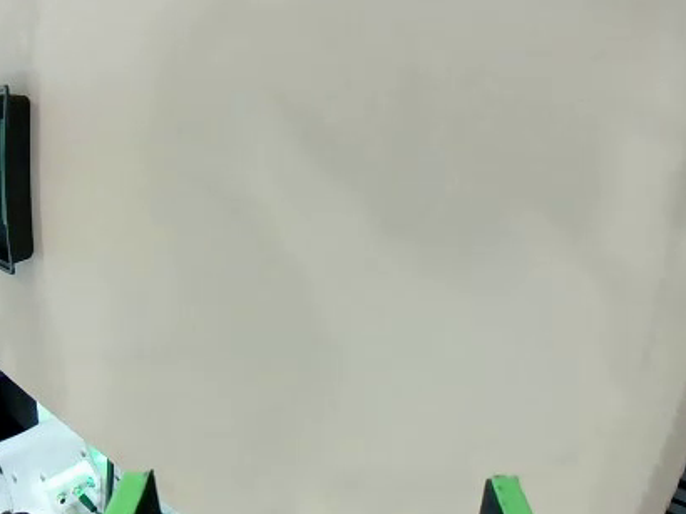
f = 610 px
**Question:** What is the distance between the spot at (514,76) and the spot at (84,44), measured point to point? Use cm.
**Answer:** 37.1 cm

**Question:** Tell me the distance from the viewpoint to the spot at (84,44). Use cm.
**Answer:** 45.8 cm

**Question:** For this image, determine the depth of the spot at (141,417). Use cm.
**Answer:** 48.2 cm

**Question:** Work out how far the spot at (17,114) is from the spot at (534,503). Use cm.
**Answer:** 55.2 cm

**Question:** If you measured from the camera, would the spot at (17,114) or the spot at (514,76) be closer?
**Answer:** The spot at (514,76)

